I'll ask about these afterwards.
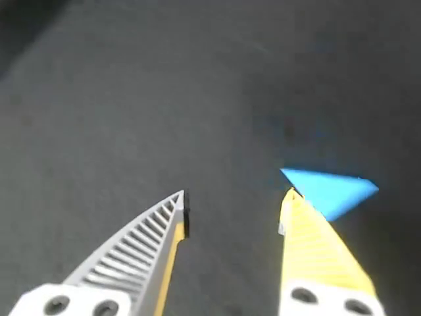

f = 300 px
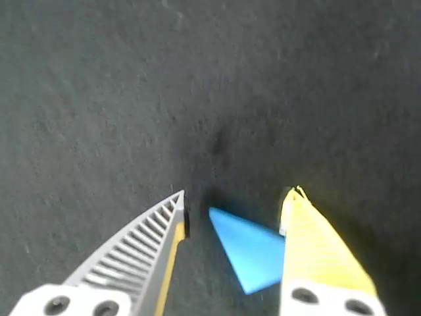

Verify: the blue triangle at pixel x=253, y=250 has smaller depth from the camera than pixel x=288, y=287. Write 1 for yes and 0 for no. 0
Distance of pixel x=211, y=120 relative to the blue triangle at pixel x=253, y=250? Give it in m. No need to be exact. 0.05
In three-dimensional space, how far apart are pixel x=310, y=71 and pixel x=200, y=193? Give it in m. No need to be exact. 0.06
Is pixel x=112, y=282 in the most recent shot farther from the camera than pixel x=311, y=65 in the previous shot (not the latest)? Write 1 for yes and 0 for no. 0
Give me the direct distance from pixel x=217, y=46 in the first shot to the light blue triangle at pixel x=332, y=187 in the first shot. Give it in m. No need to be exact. 0.11
